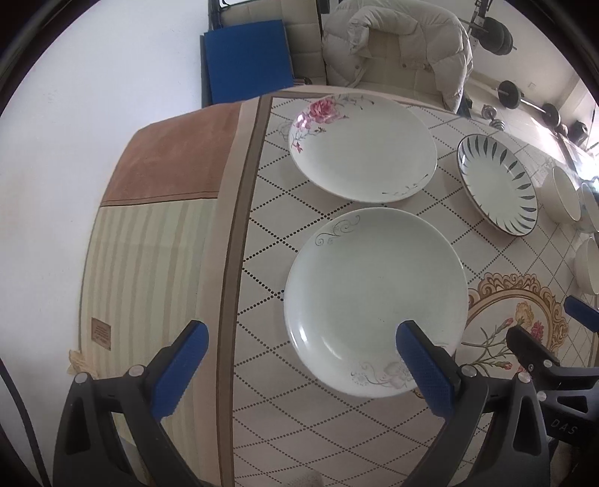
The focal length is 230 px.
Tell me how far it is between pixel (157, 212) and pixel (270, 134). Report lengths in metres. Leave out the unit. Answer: 0.218
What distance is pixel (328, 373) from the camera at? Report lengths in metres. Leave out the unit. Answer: 0.214
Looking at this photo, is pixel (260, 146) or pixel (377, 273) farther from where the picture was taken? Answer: pixel (260, 146)
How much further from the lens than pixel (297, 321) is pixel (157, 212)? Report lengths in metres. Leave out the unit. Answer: 0.079
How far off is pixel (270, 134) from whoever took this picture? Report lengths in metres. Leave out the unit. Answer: 0.318
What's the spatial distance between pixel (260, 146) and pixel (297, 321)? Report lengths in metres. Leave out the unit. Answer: 0.253
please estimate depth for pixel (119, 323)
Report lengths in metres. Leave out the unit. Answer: 0.279
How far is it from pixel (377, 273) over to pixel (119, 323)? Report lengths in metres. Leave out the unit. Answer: 0.397
